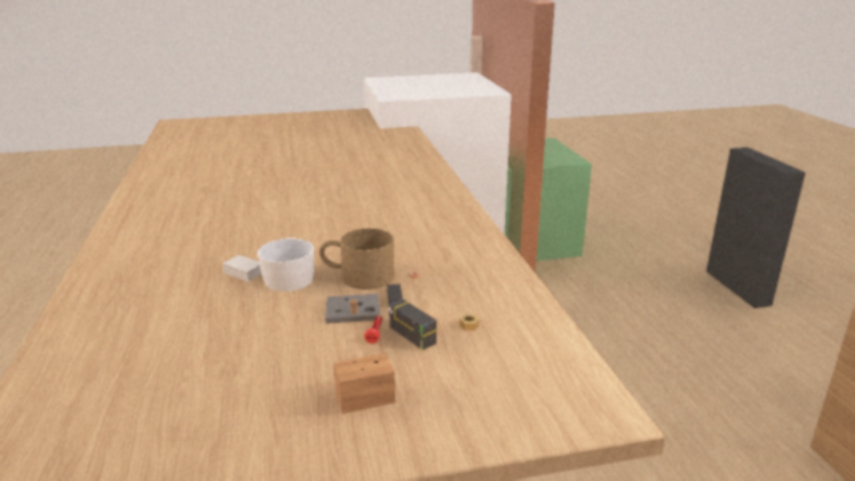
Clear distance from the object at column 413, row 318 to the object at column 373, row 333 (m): 0.010
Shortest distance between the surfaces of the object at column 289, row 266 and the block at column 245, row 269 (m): 0.011
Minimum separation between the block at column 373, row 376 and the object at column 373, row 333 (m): 0.092
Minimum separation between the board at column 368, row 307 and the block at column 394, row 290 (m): 0.015
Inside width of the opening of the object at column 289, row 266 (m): 0.090
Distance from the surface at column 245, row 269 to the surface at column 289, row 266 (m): 0.104
